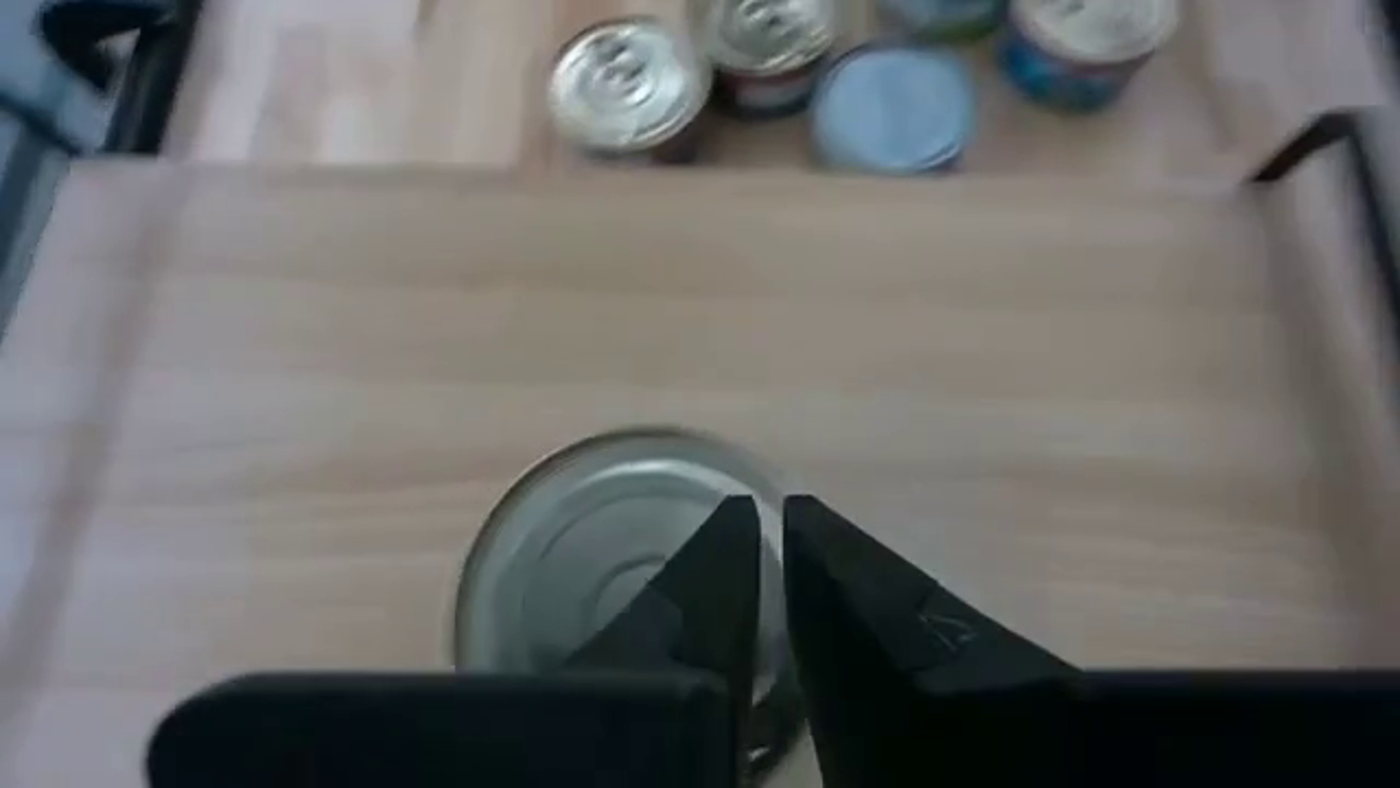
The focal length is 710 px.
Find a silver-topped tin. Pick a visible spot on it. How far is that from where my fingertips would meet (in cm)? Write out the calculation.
Where the fingertips would meet: at (771, 524), depth ≈ 11.0 cm
Silver-topped tin: at (771, 36), depth ≈ 38.1 cm
Ahead = object depth - fingertip depth = 38.1 - 11.0 = 27.1 cm
Right of the fingertips ≈ 2.5 cm
Down from the fingertips ≈ -21.6 cm
Straight-line distance = sqrt(ahead^2 + right^2 + down^2) = sqrt(27.1^2 + 2.5^2 + (-21.6)^2) = 34.7 cm
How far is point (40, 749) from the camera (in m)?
0.18
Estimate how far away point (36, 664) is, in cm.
19.2
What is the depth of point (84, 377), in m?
0.22
